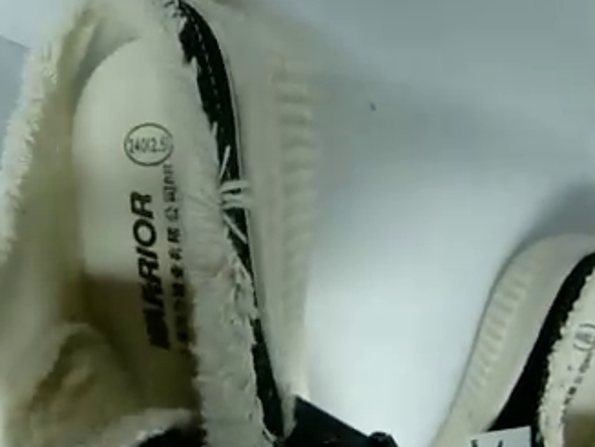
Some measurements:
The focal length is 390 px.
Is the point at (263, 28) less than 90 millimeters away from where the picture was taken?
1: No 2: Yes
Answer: 1
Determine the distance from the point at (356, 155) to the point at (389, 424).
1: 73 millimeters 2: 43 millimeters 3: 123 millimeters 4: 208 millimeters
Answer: 3
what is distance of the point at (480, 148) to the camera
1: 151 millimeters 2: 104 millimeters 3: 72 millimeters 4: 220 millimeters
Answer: 1
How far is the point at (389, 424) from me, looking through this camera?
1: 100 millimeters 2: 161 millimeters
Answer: 2
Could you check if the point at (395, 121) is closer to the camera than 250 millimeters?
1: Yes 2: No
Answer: 1
